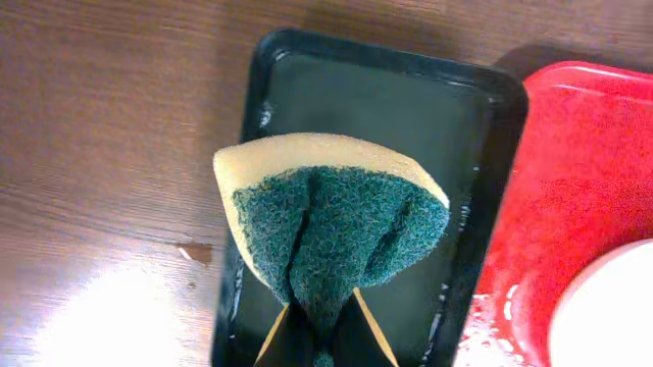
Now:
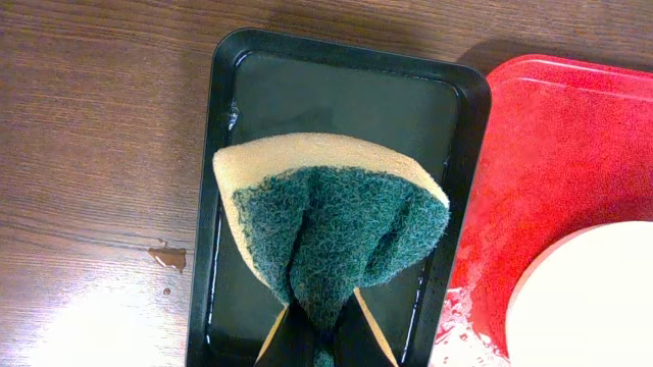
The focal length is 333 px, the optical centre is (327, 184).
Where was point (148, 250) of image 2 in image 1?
[175, 244]
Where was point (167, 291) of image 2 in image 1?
[192, 285]
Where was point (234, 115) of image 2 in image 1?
[266, 113]
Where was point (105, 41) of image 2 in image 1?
[143, 37]
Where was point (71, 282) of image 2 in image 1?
[98, 274]
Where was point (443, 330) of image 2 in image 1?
[465, 336]
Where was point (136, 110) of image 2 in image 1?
[170, 106]
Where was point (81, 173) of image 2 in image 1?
[114, 166]
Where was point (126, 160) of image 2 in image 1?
[158, 155]
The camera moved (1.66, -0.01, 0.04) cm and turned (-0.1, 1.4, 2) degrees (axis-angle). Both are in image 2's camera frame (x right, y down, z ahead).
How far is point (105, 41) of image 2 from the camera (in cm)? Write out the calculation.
In image 1: (143, 37)
Lens distortion: small
Corrected for the turn = (143, 37) rotated by (0.1, -1.4, -2) degrees = (127, 41)
Disparity in x = 127 - 105 = 22 px
Pixels from centre = 127 - 327 = -200 px
Depth = (focal length · move right - pixels from centre · move ahead) / disparity = (333 · 1.66 - (-200) · 0.04) / 22 = (552.78 - (-8)) / 22 = 560.78 / 22 = 25.5 cm
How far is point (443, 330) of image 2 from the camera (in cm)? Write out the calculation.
In image 1: (465, 336)
Lens distortion: small
Corrected for the turn = (465, 336) rotated by (0.1, -1.4, -2) degrees = (461, 329)
Disparity in x = 461 - 443 = 18 px
Pixels from centre = 461 - 327 = 134 px
Depth = (focal length · move right - pixels from centre · move ahead) / disparity = (333 · 1.66 - 134 · 0.04) / 18 = (552.78 - 5.36) / 18 = 547.42 / 18 = 30.4 cm
